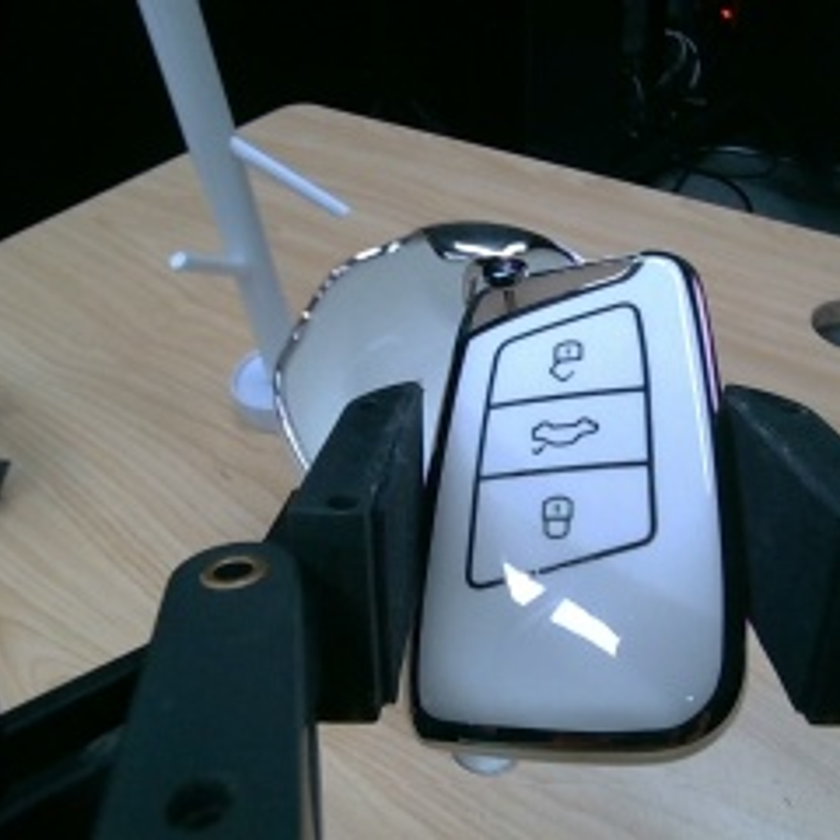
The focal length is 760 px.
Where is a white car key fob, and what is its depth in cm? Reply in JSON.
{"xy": [579, 621], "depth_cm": 8.9}
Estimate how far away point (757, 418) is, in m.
0.094
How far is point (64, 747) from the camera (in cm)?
6.5
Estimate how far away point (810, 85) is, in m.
1.502
